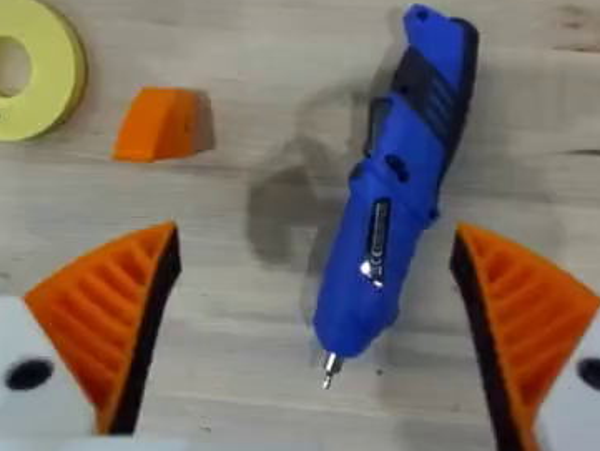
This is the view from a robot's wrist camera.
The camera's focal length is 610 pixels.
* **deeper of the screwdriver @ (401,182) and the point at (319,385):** The point at (319,385)
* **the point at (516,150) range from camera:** 37.2 cm
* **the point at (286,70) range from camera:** 37.1 cm
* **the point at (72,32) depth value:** 36.6 cm
